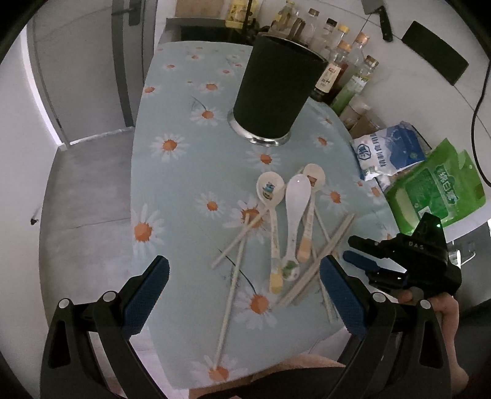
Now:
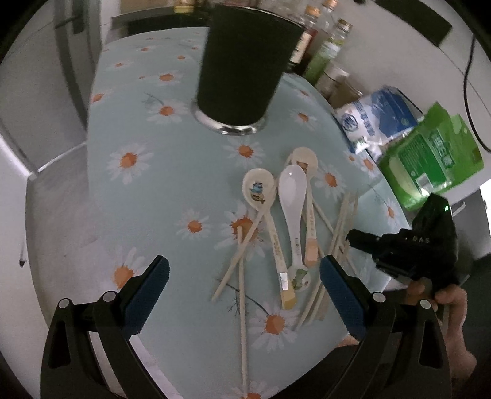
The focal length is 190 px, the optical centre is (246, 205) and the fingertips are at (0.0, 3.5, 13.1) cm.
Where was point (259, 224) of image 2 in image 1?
[264, 216]
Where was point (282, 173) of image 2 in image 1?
[291, 179]
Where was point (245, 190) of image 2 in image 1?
[258, 187]
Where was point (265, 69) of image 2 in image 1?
[292, 95]
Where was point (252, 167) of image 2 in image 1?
[267, 171]
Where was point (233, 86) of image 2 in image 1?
[264, 104]
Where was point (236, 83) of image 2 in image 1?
[267, 103]
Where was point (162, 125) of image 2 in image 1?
[201, 125]
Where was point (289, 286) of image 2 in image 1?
[278, 272]
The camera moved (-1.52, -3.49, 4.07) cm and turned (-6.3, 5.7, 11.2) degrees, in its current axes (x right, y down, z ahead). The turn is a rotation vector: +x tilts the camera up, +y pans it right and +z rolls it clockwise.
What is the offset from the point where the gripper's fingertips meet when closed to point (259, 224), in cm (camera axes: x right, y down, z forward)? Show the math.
Match in image 1: (264, 216)
Lens distortion: small
With the camera's turn undone = (264, 216) rotated by (6.3, -5.7, -11.2) degrees = (245, 193)
Shift in y = 193 − 224 = -31 px
Pixels from centre = 193 − 205 = -12 px
Depth = (focal length × move down − pixels from centre × move ahead) / shift = (190 × (-3.49) − (-12) × 4.07) / (-31) = (-663.1 − (-48.84)) / (-31) = -614.26 / (-31) = 19.8 cm
Right of the camera = (x − centre x) × depth / focal length = (259 − 246) × 19.8 / 190 = 1.4 cm
Down from the camera = (y − centre y) × depth / focal length = (224 − 205) × 19.8 / 190 = 2.0 cm
Offset = (right, down, depth) − fingertips = (1.4, 2.0, 19.8) − (0.0, 3.5, 13.1) = (1.4, -1.5, 6.7) cm
Between the fingers? no
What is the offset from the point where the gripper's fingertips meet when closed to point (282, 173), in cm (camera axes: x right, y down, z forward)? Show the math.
Match in image 1: (291, 179)
Lens distortion: small
With the camera's turn undone = (291, 179) rotated by (6.3, -5.7, -11.2) degrees = (264, 152)
Shift in y = 152 − 173 = -21 px
Pixels from centre = 152 − 205 = -53 px
Depth = (focal length × move down − pixels from centre × move ahead) / shift = (190 × (-3.49) − (-53) × 4.07) / (-21) = (-663.1 − (-215.71)) / (-21) = -447.39 / (-21) = 21.3 cm
Right of the camera = (x − centre x) × depth / focal length = (282 − 246) × 21.3 / 190 = 4.0 cm
Down from the camera = (y − centre y) × depth / focal length = (173 − 205) × 21.3 / 190 = -3.6 cm
Offset = (right, down, depth) − fingertips = (4.0, -3.6, 21.3) − (0.0, 3.5, 13.1) = (4.0, -7.1, 8.2) cm
Between the fingers? no
